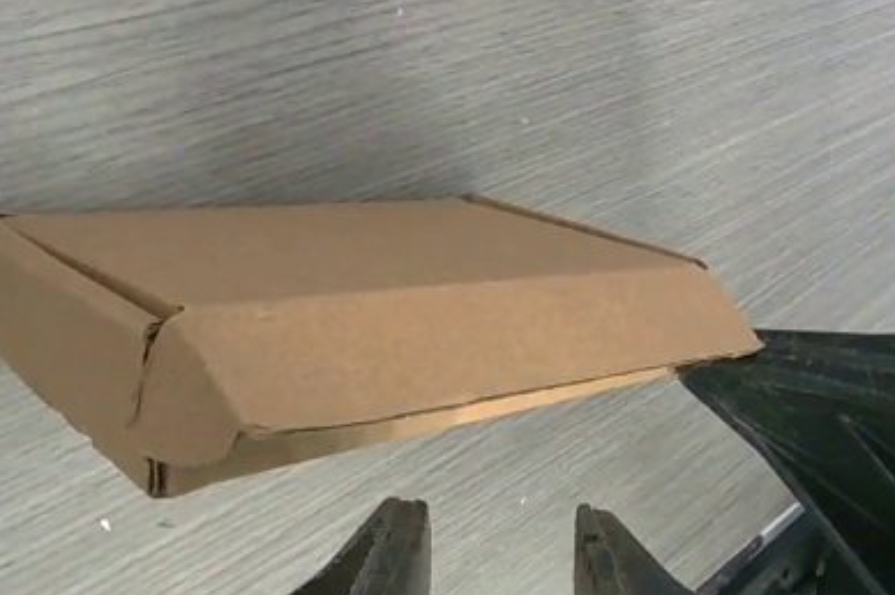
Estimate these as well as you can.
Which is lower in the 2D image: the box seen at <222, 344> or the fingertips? the fingertips
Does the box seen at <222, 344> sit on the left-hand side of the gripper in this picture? yes
